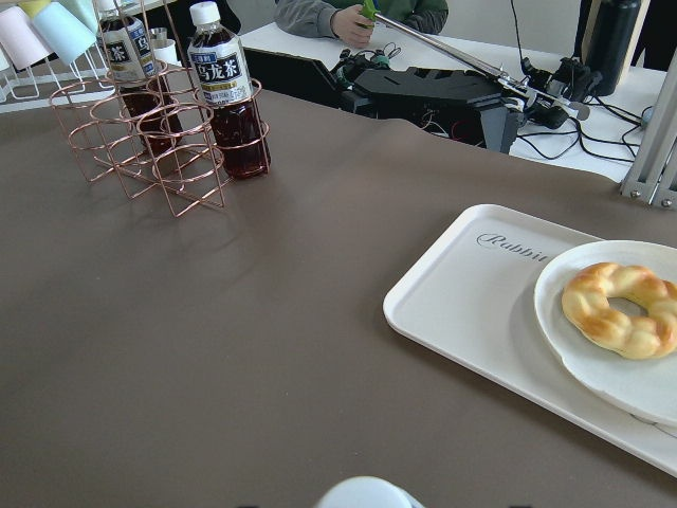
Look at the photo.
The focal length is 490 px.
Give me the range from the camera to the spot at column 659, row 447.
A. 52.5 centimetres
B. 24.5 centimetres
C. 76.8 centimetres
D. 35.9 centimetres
D. 35.9 centimetres
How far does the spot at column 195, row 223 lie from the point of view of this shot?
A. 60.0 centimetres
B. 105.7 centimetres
A. 60.0 centimetres
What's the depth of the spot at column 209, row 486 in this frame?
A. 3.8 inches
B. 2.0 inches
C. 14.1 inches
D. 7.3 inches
C. 14.1 inches
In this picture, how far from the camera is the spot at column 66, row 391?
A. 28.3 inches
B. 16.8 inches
B. 16.8 inches
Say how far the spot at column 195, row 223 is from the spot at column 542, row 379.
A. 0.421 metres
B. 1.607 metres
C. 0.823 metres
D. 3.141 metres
A. 0.421 metres
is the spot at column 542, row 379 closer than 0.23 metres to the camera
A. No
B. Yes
A. No
